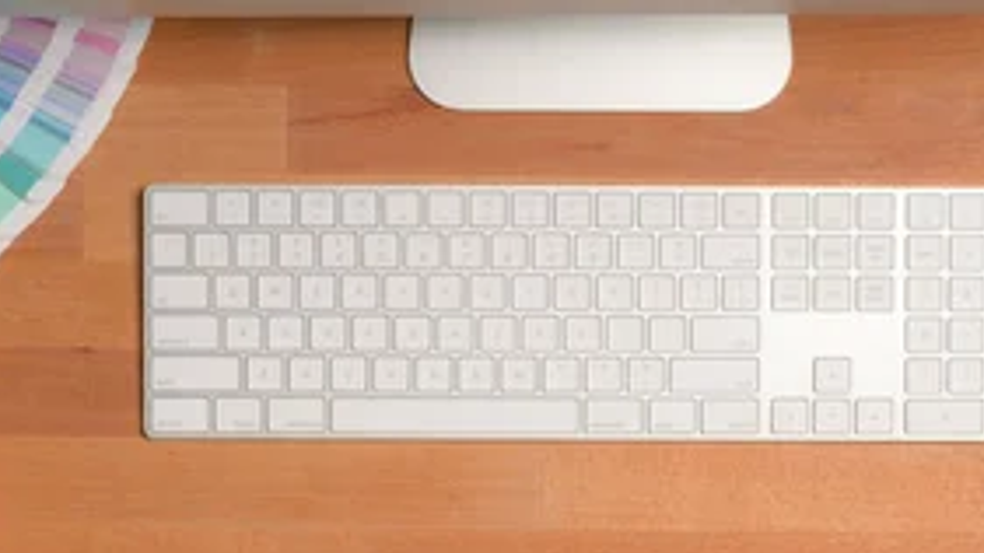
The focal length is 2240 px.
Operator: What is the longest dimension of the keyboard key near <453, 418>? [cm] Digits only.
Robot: 10.9
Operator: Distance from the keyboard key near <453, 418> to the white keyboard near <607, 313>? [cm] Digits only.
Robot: 8.3
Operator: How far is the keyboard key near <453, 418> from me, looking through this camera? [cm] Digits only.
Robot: 99.6
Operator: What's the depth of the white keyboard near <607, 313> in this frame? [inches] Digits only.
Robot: 39.2
